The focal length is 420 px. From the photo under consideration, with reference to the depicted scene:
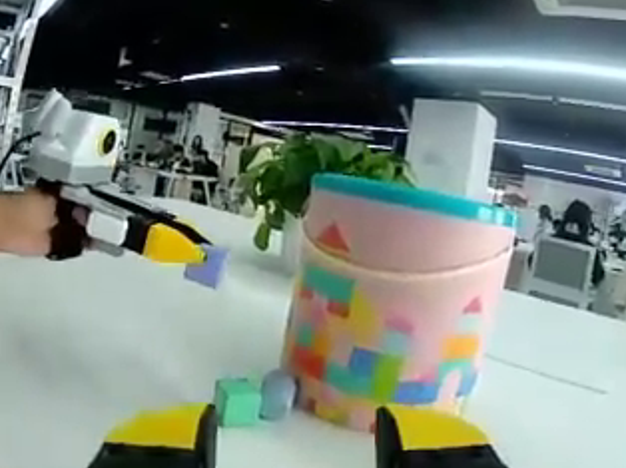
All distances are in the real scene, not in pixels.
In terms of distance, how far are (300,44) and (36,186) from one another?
4782 mm

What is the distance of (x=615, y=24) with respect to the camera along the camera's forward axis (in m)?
2.32

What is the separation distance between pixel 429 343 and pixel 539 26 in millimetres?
3619

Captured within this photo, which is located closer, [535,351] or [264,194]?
[535,351]

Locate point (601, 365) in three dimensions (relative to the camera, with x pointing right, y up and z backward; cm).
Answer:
(47.2, -21.6, -53.9)

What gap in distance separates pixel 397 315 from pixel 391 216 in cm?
7.5

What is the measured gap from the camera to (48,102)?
288 mm

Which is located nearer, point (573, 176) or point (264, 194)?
point (264, 194)

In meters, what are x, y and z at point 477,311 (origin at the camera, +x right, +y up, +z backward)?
(0.133, -0.063, -0.316)

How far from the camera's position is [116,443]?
3.22 inches

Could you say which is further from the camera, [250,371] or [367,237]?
[250,371]

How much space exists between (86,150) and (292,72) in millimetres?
5572

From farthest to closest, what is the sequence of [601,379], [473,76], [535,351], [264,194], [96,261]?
[473,76]
[264,194]
[96,261]
[535,351]
[601,379]

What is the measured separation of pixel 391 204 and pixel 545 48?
393.9cm

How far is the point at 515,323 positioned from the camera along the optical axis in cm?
75.1

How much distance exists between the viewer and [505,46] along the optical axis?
11.218ft

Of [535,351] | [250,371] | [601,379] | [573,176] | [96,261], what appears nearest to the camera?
[250,371]

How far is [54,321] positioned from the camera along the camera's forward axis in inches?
15.38

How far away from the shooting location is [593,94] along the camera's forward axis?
398.8cm

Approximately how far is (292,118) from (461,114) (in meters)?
2.34

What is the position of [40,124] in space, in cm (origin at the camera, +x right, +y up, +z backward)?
(-22.8, 9.2, -28.9)

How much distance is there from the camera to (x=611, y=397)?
41.9cm

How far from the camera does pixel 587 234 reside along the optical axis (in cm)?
240.2
